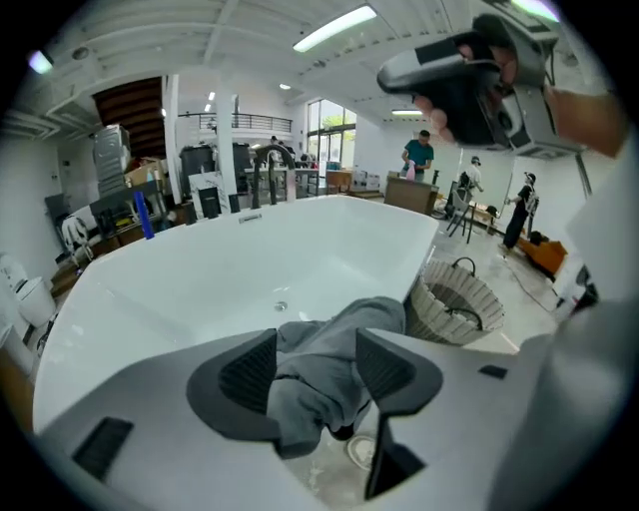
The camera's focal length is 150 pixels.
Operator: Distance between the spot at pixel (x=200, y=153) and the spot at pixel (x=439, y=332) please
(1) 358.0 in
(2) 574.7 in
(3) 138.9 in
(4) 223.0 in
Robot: 3
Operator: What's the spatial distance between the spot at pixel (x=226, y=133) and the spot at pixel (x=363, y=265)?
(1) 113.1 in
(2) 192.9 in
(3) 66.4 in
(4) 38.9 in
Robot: 1
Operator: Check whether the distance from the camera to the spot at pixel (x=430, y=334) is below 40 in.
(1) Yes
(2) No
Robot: 1
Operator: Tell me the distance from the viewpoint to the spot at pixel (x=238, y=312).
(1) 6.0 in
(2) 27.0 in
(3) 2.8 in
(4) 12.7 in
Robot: 2
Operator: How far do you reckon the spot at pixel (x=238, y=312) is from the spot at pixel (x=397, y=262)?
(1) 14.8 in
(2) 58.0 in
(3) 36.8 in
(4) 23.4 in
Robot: 3
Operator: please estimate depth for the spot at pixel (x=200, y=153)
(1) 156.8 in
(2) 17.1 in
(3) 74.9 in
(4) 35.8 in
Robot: 3
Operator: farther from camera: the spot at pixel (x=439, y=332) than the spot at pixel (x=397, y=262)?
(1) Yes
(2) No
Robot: 2
